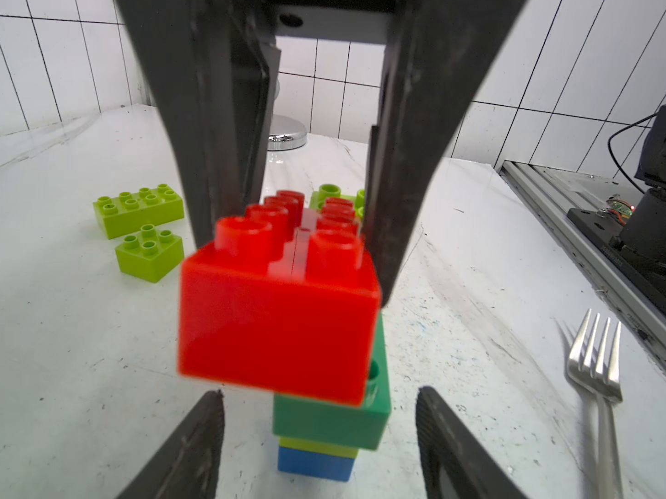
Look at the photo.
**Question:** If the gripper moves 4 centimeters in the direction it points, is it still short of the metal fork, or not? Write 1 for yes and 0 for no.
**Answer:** 1

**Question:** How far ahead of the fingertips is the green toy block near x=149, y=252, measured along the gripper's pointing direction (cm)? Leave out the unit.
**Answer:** 12

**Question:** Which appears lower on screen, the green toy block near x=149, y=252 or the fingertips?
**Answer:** the fingertips

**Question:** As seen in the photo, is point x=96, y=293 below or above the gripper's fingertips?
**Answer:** above

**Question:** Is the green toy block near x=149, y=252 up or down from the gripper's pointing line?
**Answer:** down

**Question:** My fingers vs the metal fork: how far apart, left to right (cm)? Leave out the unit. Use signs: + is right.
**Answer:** 16

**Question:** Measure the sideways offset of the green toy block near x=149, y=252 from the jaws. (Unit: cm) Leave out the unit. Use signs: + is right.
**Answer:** -11

